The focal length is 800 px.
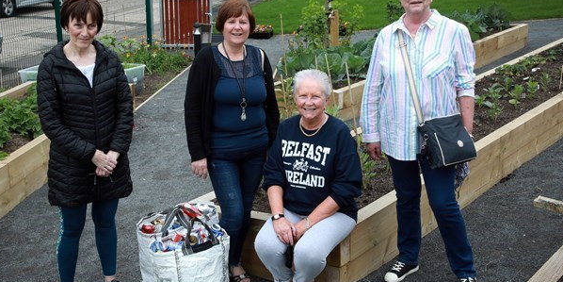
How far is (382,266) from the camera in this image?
17.5 ft

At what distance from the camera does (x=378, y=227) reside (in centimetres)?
525

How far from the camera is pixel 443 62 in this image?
4511mm

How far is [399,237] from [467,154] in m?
0.86

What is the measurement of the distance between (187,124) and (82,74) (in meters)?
0.67

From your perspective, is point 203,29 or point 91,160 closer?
point 91,160

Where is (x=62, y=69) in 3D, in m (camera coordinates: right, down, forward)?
(-1.22, -0.40, 4.48)

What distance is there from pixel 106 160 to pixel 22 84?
5.15m

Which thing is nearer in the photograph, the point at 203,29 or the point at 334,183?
the point at 334,183

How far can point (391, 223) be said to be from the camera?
5.39 m

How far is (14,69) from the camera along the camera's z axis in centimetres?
1120

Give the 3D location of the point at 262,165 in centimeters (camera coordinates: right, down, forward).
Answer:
(-12, 15, 494)

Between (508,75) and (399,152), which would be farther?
(508,75)

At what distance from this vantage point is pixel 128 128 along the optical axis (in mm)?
4707

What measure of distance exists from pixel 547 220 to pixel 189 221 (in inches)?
114

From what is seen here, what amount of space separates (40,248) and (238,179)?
6.03 ft

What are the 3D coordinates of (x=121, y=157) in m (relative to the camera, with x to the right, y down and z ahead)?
(-0.94, 0.10, 4.72)

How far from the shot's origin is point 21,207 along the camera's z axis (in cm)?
661

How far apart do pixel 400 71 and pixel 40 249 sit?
2.95 meters

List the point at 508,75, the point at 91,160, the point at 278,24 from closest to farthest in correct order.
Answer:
1. the point at 91,160
2. the point at 508,75
3. the point at 278,24

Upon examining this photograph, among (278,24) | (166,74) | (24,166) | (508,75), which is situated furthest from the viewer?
(278,24)

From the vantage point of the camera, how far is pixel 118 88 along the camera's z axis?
183 inches

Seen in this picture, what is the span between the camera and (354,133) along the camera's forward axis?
6.91 metres
